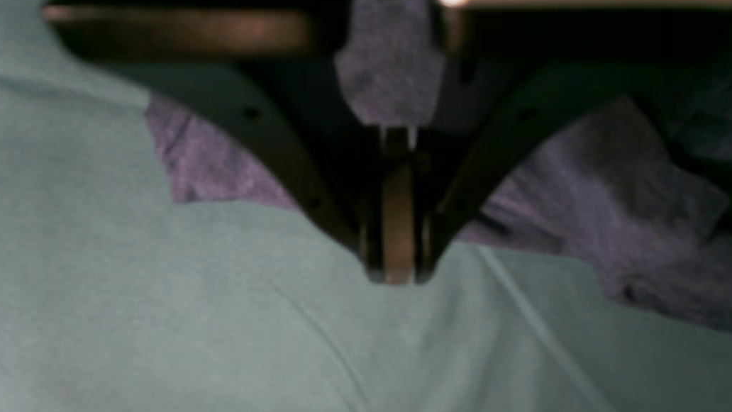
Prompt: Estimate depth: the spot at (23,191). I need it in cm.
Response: Around 25.5 cm.

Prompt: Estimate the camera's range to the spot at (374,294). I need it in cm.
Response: Around 25.4 cm.

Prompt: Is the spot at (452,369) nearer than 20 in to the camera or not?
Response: Yep.

